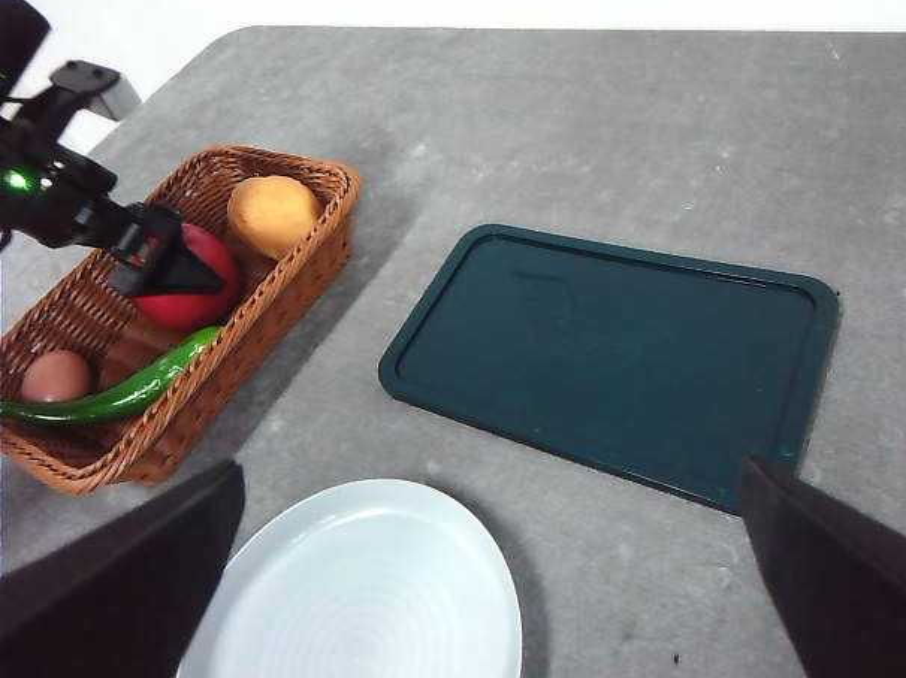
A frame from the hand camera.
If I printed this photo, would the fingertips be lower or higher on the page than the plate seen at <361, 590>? Higher
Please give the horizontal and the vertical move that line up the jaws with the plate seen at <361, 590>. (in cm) Left: 7.1 cm and down: 20.2 cm
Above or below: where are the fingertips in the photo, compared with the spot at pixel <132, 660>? Above
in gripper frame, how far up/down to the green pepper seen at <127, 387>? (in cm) Down: 14.3 cm
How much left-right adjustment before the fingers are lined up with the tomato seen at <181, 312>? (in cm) Left: 22.5 cm
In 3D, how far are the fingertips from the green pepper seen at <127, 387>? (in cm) About 42.8 cm
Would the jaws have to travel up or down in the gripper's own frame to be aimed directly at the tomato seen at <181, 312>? Down
